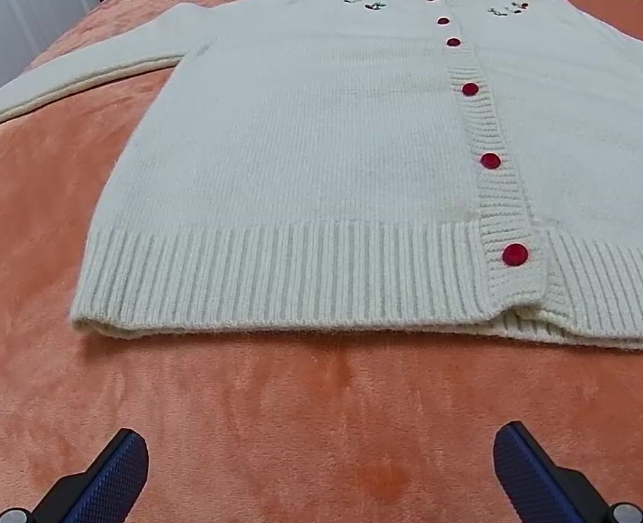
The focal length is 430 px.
> I want the one farther from the camera, the cream knitted cardigan at pixel x=319, y=159 or the orange blanket at pixel x=250, y=443.
cream knitted cardigan
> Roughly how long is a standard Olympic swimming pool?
An Olympic swimming pool is 50 metres long.
> If I'm looking through this camera, how far away is point x=325, y=121? [cm] Just the number.
26.7
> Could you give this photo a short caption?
Cream cardigan laid out on orange fabric
> Give me the range from the camera to point x=632, y=331. [cm] Just the number.
15.9
> Looking at this photo, what's the depth of point x=89, y=492? [cm] Just the number.
7.0
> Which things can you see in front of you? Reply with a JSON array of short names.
["cream cardigan", "red buttons", "orange blanket", "two gripper fingers"]
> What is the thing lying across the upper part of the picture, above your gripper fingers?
A cream knitted cardigan
